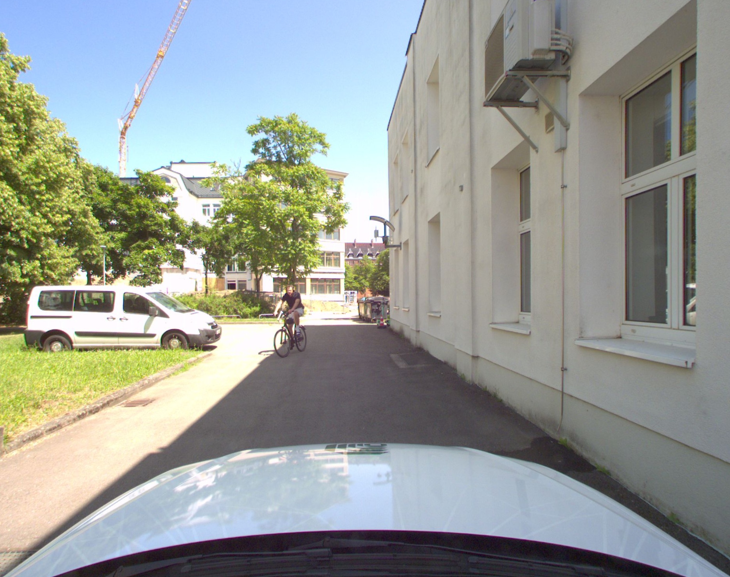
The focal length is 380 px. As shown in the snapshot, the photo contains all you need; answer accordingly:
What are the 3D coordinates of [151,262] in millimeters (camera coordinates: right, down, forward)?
(-13831, -1681, 24135)

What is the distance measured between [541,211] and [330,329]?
13591 millimetres

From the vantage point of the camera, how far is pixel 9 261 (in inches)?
585

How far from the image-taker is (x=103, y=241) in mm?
23234

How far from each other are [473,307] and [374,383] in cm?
208

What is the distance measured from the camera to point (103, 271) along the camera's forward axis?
72.2ft

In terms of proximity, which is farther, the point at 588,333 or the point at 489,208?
the point at 489,208

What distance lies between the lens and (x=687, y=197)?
2524 millimetres

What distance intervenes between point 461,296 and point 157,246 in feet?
79.6

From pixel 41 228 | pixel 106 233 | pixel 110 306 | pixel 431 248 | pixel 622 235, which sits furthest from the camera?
pixel 106 233

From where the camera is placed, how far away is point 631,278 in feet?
12.3

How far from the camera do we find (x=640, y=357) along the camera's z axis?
111 inches

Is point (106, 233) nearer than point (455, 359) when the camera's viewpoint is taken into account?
No

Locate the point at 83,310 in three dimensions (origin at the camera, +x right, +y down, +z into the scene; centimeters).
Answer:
(-851, 65, 1115)

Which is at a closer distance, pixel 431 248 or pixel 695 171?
pixel 695 171

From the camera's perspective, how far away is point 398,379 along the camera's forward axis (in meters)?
6.70

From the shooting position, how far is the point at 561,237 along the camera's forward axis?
388 cm

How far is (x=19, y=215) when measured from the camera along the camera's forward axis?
535 inches

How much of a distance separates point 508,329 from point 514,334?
93 millimetres

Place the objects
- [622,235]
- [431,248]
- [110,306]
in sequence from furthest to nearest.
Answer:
[110,306]
[431,248]
[622,235]

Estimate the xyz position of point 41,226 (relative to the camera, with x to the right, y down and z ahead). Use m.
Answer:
(-13.09, -2.49, 14.95)

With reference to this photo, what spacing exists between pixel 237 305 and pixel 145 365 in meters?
18.9

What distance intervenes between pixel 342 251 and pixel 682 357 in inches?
2296
